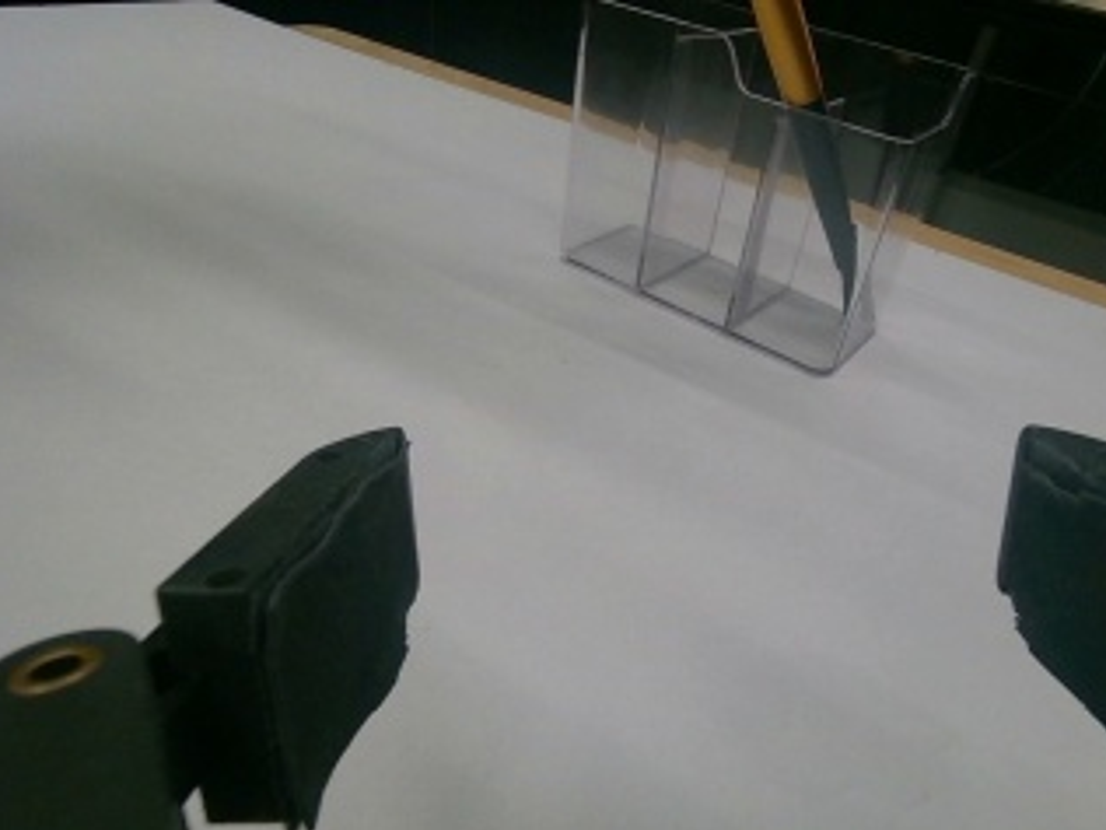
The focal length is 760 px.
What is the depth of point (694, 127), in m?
0.261
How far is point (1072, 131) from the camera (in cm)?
151.5
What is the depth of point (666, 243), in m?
0.290
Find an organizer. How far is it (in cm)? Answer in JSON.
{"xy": [694, 201], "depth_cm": 27.4}
